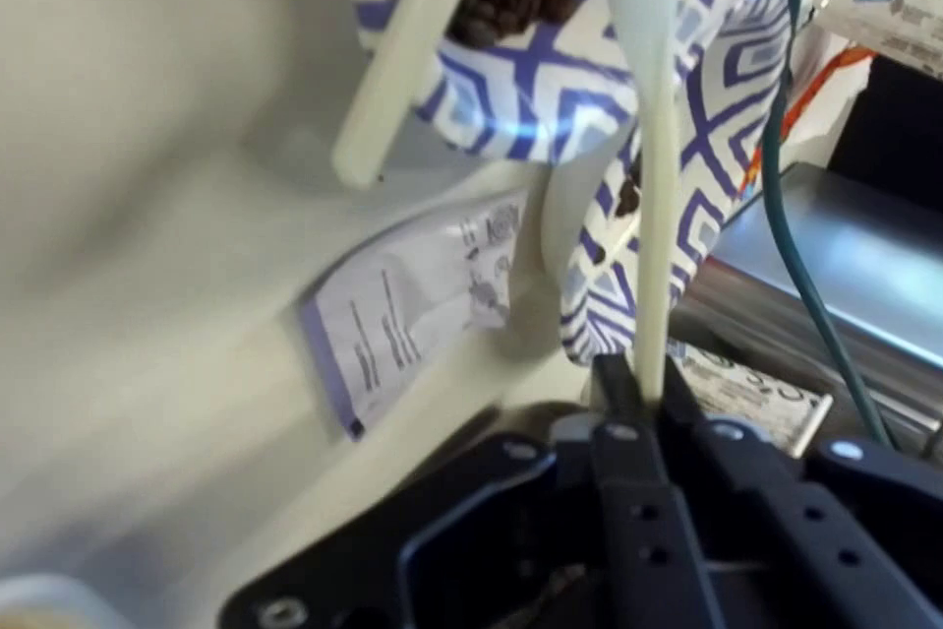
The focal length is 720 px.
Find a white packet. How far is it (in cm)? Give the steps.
Pixel: (415, 289)
Edges: (318, 373), (522, 212)
Size in the image = √((522 − 318)² + (373 − 212)²) = 260 px
True size ≈ 7.6 cm
Depth = focal length × true size / size in the image = 720 × 7.6 / 260 = 21.0 cm
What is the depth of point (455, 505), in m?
0.105
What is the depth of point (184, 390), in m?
0.163
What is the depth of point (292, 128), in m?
0.151
